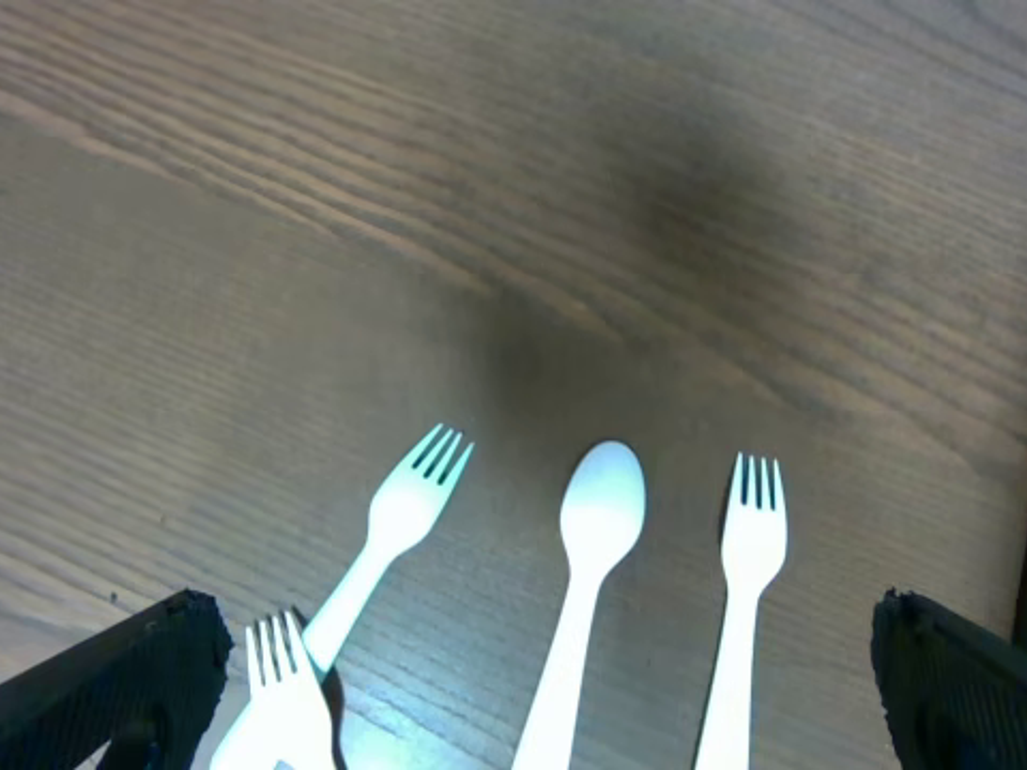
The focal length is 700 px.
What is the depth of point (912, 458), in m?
0.301
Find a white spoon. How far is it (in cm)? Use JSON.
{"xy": [606, 493], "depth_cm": 28.3}
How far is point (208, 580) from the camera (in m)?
0.277
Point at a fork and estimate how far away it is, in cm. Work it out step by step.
Location: (411, 495)
Endpoints: (308, 653), (455, 432)
Span in pixels = sqrt((455 - 308)^2 + (653 - 432)^2) = 265 px
Actual span: about 10.4 cm
Distance = focal length * actual span / span in pixels = 700 * 10.4 / 265 = 27.5 cm
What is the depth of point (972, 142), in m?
0.337
